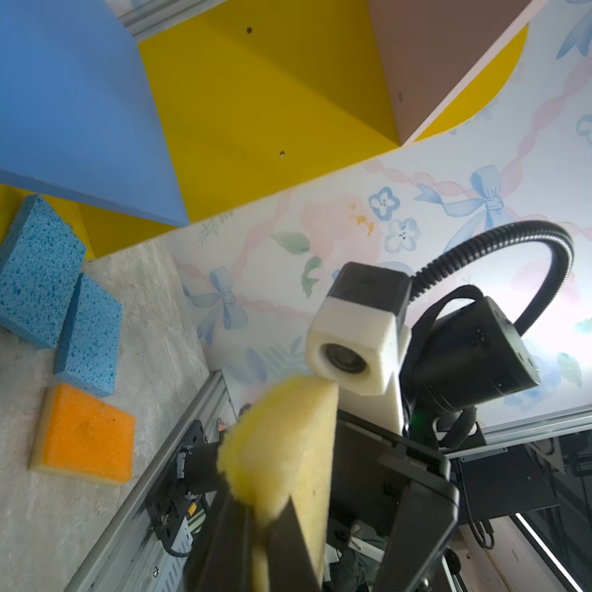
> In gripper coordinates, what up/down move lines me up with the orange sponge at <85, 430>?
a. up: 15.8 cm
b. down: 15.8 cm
b
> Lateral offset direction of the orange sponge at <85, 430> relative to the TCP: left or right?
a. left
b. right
a
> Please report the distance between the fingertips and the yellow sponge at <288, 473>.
1.8 cm
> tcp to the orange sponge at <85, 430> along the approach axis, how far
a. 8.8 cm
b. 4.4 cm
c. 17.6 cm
c
